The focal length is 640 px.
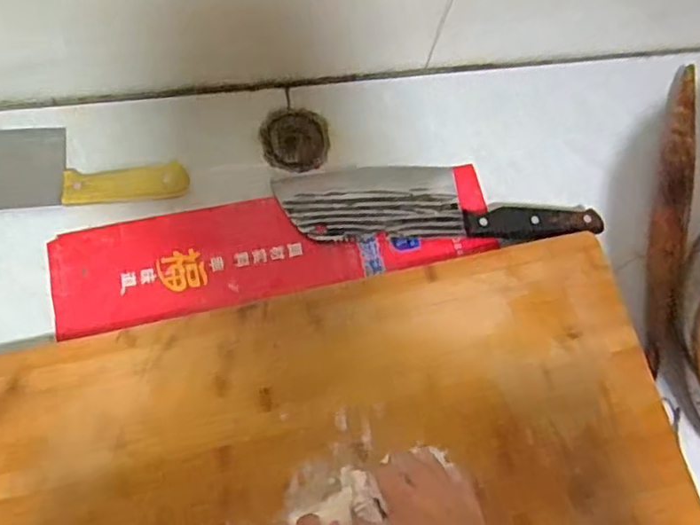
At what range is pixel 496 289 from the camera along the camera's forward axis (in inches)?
22.48

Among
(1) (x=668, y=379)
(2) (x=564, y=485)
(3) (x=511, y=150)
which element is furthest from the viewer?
(3) (x=511, y=150)

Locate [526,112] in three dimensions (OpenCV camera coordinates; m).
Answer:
(0.183, -0.156, 0.675)

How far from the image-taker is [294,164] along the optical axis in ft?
2.02

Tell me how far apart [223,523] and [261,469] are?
1.93 inches

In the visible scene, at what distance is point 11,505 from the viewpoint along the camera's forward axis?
468 mm

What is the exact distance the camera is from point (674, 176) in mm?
635

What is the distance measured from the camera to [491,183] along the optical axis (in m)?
0.64

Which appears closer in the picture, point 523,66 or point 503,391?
point 503,391

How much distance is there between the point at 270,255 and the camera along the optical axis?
577 mm

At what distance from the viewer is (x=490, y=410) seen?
0.54m

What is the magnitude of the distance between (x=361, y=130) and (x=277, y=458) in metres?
0.32

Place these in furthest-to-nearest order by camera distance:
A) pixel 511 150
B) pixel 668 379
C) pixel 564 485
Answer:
pixel 511 150 > pixel 668 379 > pixel 564 485

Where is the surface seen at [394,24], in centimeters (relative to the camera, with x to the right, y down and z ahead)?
(4.4, -23.9, 64.2)

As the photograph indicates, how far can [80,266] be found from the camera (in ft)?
1.80

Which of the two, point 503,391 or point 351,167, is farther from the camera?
point 351,167

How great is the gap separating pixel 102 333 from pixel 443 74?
1.379 ft

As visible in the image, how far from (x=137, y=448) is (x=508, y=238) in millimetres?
371

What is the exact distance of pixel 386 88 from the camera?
2.140ft

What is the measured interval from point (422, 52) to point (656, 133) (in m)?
0.25

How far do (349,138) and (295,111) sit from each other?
0.06 metres

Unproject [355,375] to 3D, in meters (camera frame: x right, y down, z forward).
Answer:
(0.004, 0.094, 0.531)

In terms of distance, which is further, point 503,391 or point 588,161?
point 588,161
